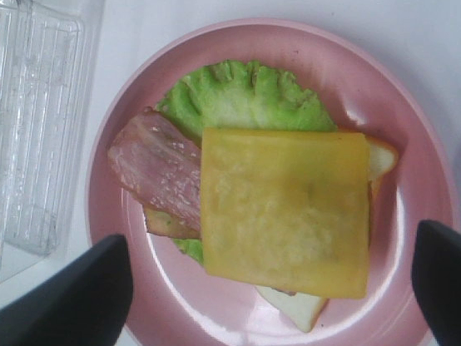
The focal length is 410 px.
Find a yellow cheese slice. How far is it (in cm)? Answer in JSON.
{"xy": [285, 200], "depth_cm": 20.4}
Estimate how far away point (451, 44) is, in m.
0.208
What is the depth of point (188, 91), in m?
0.227
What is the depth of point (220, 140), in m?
0.216
